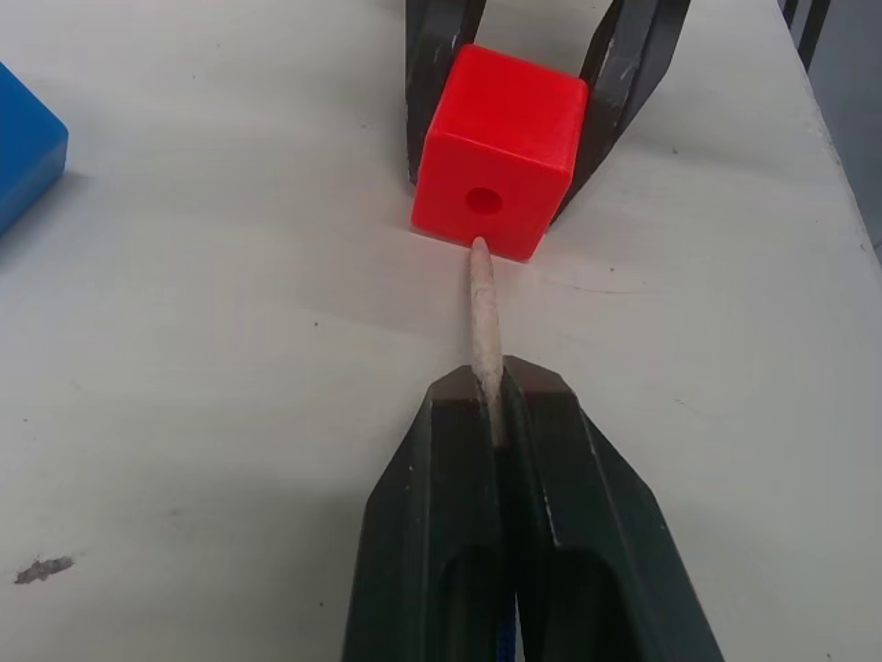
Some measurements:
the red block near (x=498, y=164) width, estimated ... 0.028 meters
